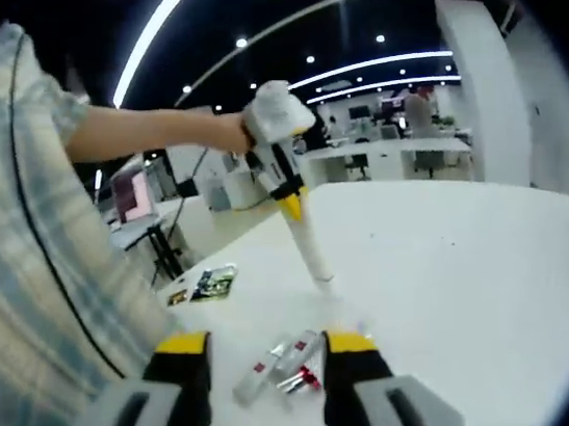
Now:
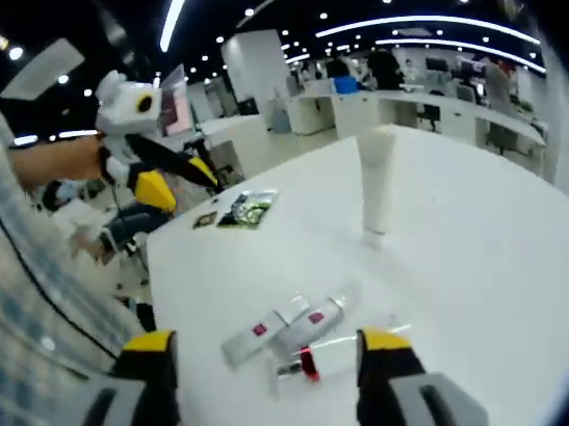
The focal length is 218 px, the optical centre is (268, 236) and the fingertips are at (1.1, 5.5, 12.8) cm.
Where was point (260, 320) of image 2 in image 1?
[258, 360]
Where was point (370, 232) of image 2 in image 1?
[320, 281]
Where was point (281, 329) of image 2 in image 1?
[276, 362]
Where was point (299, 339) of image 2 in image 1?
[292, 365]
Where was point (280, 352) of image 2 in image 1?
[280, 381]
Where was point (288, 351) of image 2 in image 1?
[288, 376]
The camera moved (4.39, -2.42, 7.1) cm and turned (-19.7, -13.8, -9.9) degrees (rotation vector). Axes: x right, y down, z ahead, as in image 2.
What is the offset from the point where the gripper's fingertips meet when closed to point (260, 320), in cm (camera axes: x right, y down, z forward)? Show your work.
Match in image 1: (258, 360)
Lens distortion: too large to triangulate
Depth by eye ≈ 24.9 cm
Right of the camera ≈ -0.9 cm
Down from the camera ≈ 10.2 cm
From the fingertips = (right, down, depth) - fingertips = (-0.9, 10.2, 24.9) - (1.1, 5.5, 12.8) = (-2.0, 4.7, 12.1) cm
Between the fingers? no
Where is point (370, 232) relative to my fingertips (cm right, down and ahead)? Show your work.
Match in image 1: (320, 281)
Lens distortion: too large to triangulate
Depth by eye ≈ 31.2 cm
Right of the camera ≈ 16.0 cm
Down from the camera ≈ -0.6 cm
From the fingertips = (right, down, depth) - fingertips = (16.0, -0.6, 31.2) - (1.1, 5.5, 12.8) = (14.9, -6.1, 18.4) cm
Between the fingers? no
